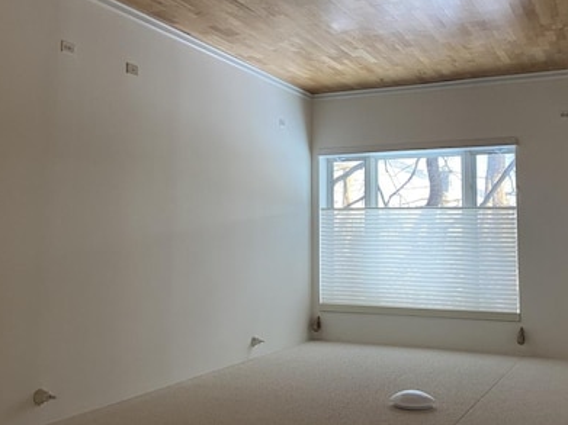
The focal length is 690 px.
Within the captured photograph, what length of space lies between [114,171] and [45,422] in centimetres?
156

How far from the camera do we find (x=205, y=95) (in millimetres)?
5438

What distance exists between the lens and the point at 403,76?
644cm

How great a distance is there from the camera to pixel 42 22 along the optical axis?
3.95 m

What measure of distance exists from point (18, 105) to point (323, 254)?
13.4ft

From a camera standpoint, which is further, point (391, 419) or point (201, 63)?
point (201, 63)

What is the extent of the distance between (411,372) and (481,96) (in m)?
2.80

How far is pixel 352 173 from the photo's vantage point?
729 cm

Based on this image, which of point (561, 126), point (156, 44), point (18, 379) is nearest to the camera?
point (18, 379)

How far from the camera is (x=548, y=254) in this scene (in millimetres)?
6249

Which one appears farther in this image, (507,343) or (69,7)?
(507,343)

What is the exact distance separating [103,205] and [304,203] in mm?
3056

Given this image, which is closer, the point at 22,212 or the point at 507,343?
the point at 22,212

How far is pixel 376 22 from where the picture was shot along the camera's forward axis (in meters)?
4.77

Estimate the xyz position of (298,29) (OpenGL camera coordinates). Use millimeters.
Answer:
(107, 1338, -4947)

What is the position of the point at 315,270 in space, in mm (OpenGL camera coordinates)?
(340, -609, -7251)

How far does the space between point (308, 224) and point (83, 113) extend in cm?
342

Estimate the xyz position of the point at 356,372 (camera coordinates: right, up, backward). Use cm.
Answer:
(57, -125, -540)

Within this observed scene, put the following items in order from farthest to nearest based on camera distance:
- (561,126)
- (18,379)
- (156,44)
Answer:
(561,126) → (156,44) → (18,379)

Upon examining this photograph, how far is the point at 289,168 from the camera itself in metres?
6.82

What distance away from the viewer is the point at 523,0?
433cm

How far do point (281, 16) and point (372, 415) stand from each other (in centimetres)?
267

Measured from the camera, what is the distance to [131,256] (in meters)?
4.63
